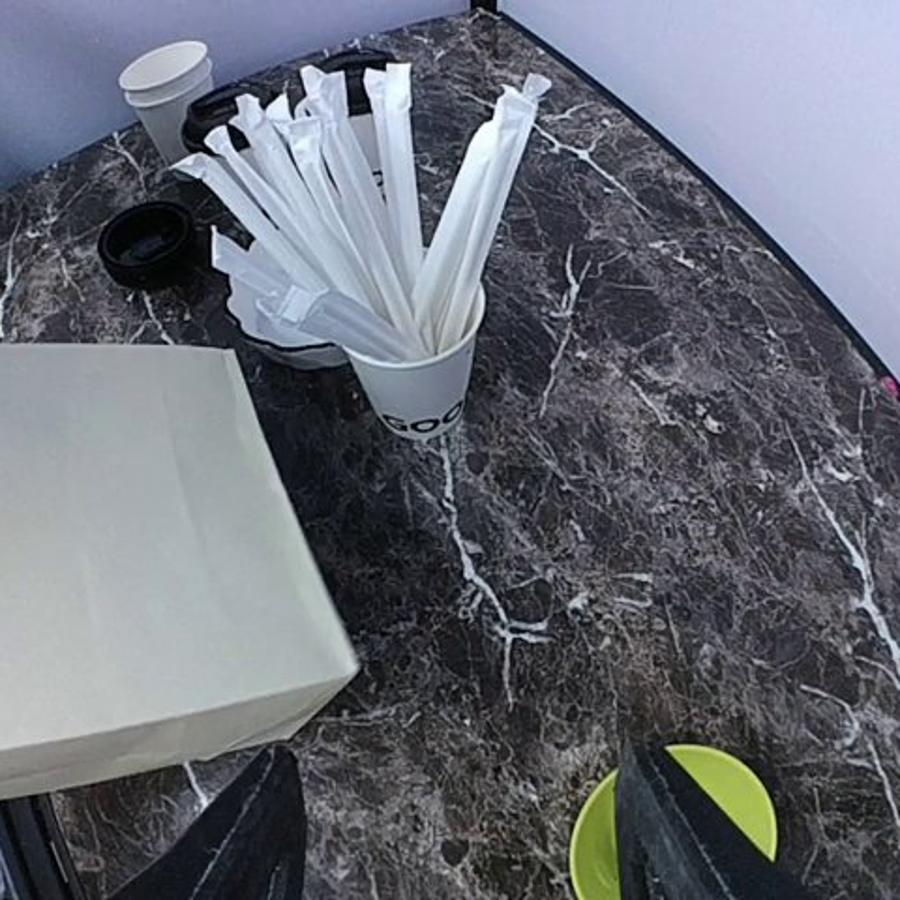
Prompt: What's the depth of the green bowl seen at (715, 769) in this frame? Tell me briefly.
Response: Looks like 29.9 centimetres.

Prompt: For alignment with the green bowl, would you move the gripper left or right? Tell me briefly.
Response: My answer: right.

